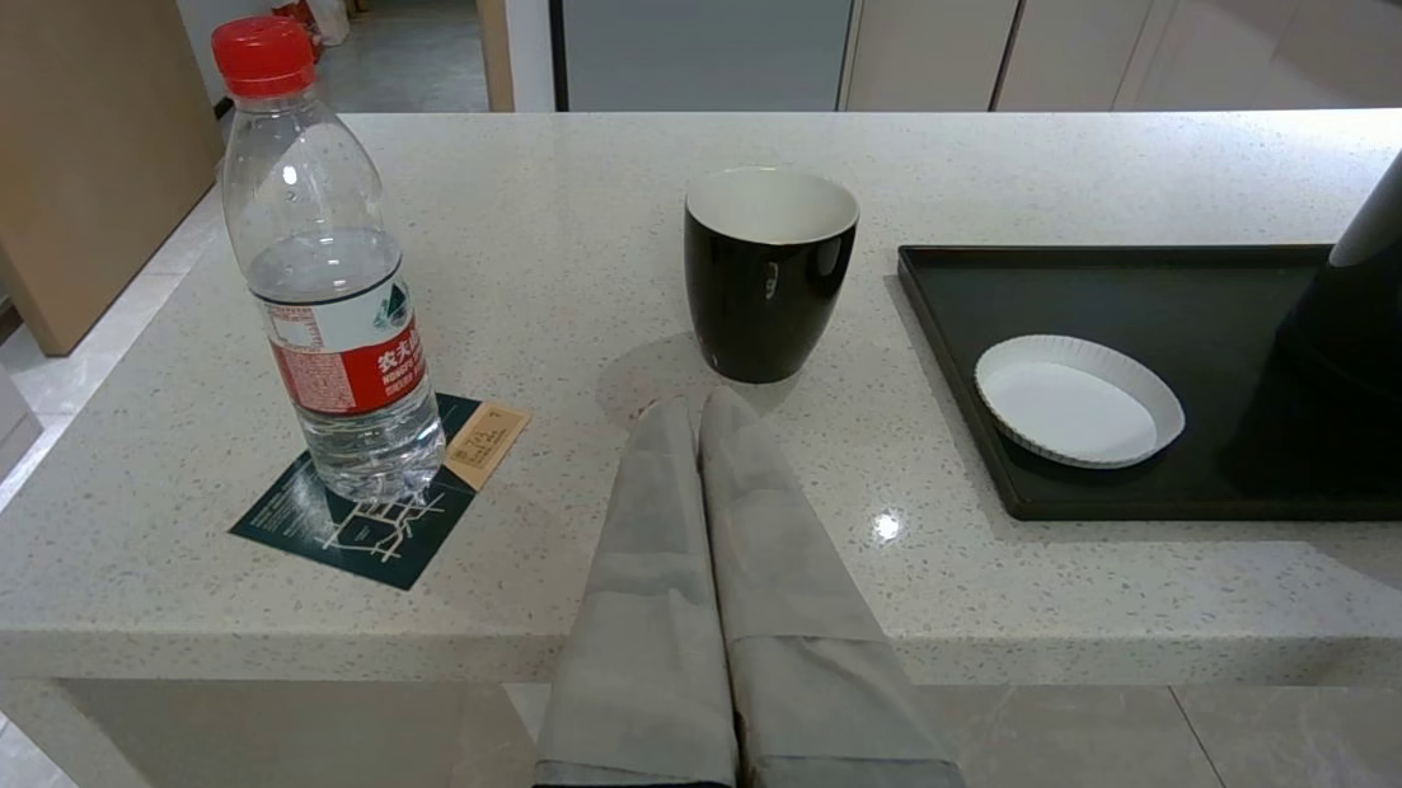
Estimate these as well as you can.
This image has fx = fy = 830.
Q1. right or left: where does the bottle have to go to get to the mug?
A1. Right

Q2. Depth check: is the bottle closer to or farther from the camera than the mug is? Answer closer or farther.
A2. Closer

Q3. In terms of width, is the mug smaller than 0.14m?
A3. Yes

